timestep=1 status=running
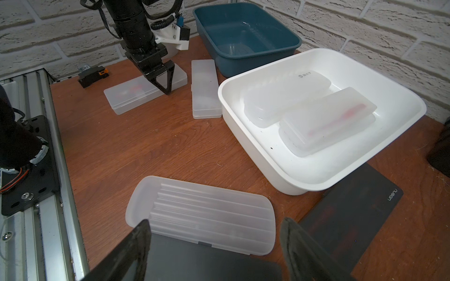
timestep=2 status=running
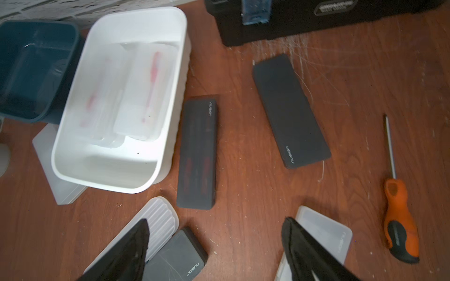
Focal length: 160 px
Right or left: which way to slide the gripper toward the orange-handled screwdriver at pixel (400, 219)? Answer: Right.
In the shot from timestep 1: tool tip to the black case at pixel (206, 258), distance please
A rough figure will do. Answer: 13 cm.
